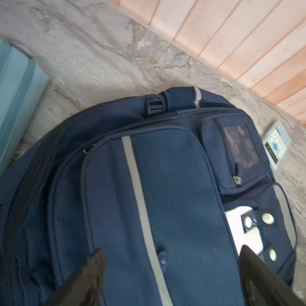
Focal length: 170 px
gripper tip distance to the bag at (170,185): 11 cm
